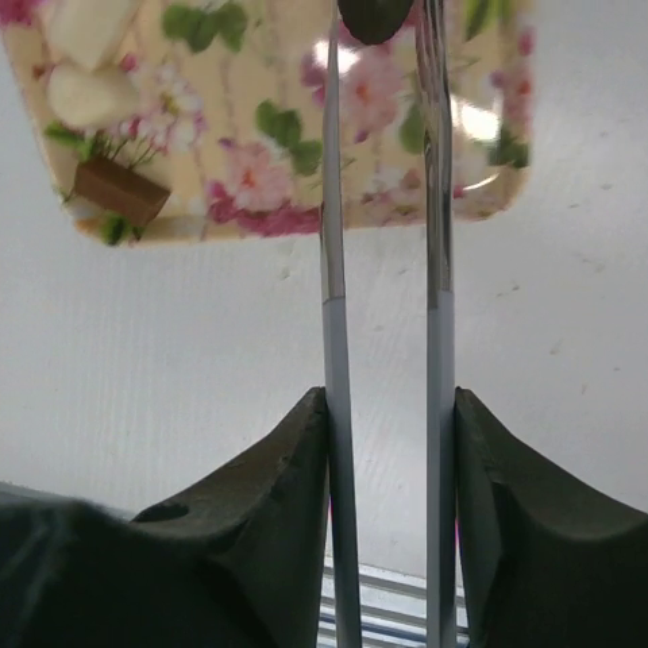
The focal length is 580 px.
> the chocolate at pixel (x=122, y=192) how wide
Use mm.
Around 20 mm.
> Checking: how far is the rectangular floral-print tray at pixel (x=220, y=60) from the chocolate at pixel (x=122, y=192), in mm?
Around 72 mm.
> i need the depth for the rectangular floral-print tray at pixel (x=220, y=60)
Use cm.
Around 24.6 cm.
